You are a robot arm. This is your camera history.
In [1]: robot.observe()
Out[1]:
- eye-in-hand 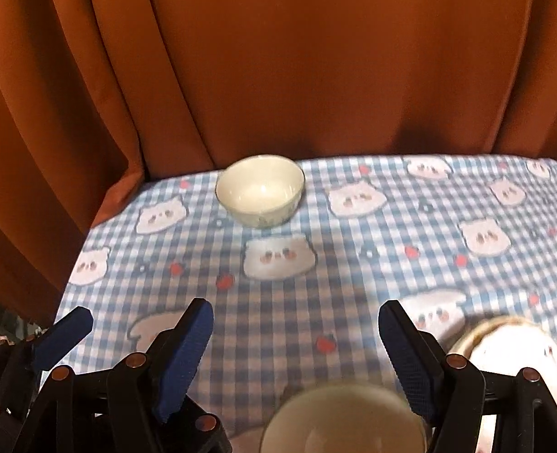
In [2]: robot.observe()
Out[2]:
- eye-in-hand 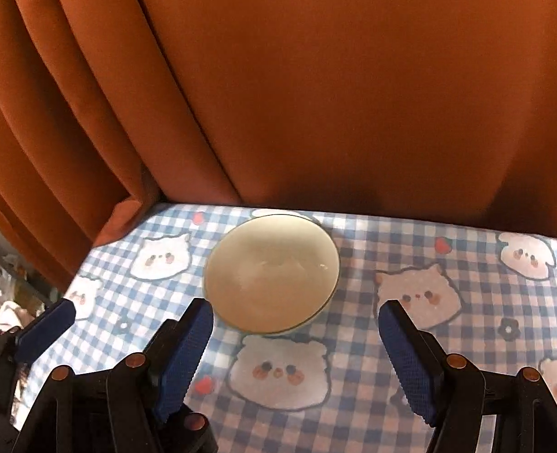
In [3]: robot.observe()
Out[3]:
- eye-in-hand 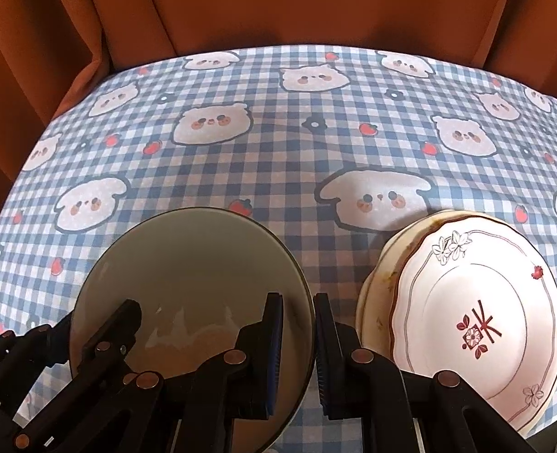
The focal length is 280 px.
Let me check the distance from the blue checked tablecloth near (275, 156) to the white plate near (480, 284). 23.4 centimeters
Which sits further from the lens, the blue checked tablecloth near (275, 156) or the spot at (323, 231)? the blue checked tablecloth near (275, 156)
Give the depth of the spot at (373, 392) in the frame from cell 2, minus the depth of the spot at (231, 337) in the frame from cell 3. 7.5 centimeters
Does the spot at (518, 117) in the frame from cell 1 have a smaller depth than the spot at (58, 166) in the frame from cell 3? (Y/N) N
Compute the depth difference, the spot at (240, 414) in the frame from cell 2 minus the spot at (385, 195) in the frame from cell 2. -10.2 centimeters
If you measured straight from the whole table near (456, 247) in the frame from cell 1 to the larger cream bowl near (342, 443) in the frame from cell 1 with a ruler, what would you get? 32.1 centimeters
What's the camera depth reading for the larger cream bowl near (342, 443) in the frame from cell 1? 17.0 centimeters
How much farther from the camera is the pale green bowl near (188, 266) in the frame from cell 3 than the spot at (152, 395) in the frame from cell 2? 7.6 centimeters
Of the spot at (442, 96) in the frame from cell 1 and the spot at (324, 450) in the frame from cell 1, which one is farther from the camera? the spot at (442, 96) in the frame from cell 1
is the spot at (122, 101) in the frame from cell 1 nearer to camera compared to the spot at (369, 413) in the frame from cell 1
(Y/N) N
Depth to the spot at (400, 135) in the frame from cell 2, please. 25.3 centimeters
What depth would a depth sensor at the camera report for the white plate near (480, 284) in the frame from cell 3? 18.3 centimeters
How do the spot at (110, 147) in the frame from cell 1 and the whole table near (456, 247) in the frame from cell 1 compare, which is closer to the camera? the whole table near (456, 247) in the frame from cell 1
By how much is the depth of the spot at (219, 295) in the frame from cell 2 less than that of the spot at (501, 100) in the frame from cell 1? 12.2 centimeters
